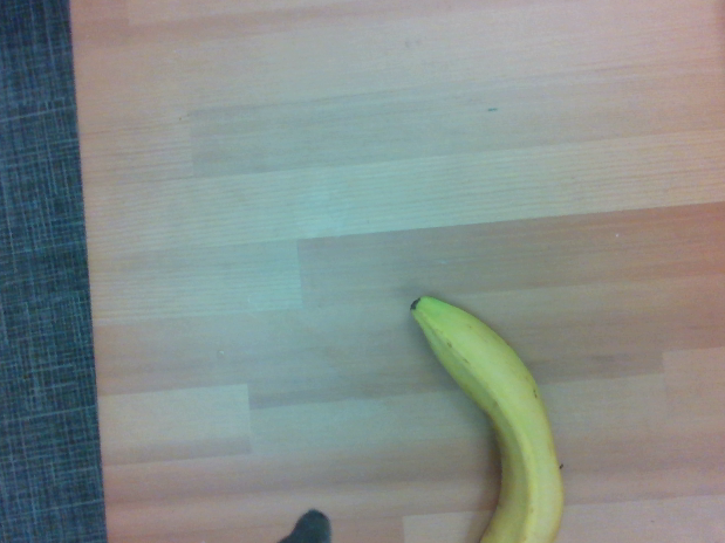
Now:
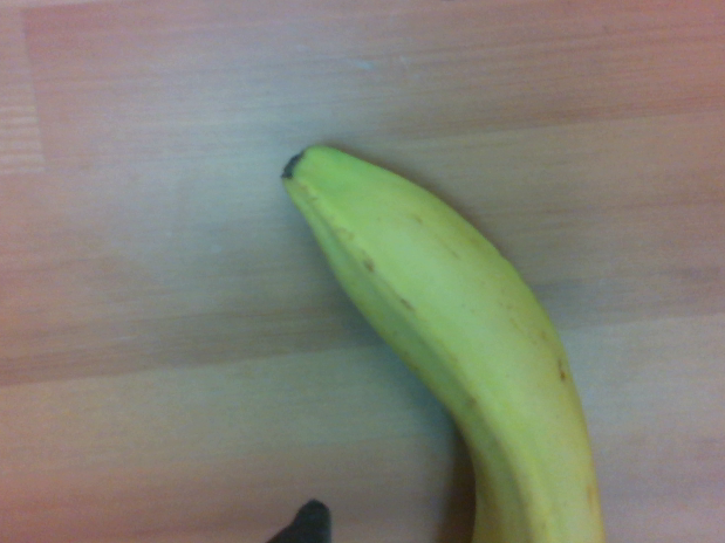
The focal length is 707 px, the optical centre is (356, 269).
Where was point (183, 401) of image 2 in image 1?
[354, 415]
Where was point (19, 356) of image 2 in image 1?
[286, 394]
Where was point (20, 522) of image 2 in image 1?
[281, 471]
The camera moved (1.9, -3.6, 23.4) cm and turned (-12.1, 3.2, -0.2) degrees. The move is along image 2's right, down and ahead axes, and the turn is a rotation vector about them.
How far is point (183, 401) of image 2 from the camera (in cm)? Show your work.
In image 1: (354, 415)
Lens distortion: small
Corrected for the turn = (354, 415) rotated by (12.1, -3.2, 0.2) degrees = (315, 264)
Disparity in y = 264 − 401 = -137 px
Pixels from centre = 264 − 269 = -5 px
Depth = (focal length × move down − pixels from centre × move ahead) / disparity = (707 × (-3.6) − (-5) × 23.4) / (-137) = (-2545.2 − (-117)) / (-137) = -2428.2 / (-137) = 17.7 cm
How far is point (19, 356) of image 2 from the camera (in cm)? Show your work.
In image 1: (286, 394)
Lens distortion: small
Corrected for the turn = (286, 394) rotated by (12.1, -3.2, 0.2) degrees = (247, 243)
Disparity in x = 247 − 19 = 228 px
Pixels from centre = 247 − 356 = -109 px
Depth = (focal length × move right − pixels from centre × move ahead) / disparity = (707 × 1.9 − (-109) × 23.4) / 228 = (1343.3 − (-2550.6)) / 228 = 3893.9 / 228 = 17.1 cm
